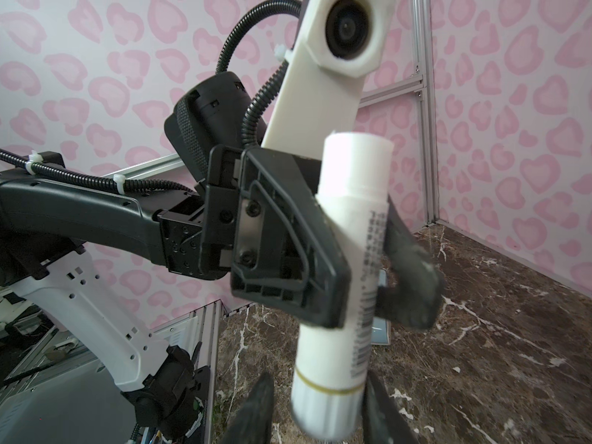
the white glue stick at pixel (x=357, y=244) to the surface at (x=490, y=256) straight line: 26.4 inches
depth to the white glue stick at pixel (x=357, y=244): 2.9 inches
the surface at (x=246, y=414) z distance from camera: 2.9 inches
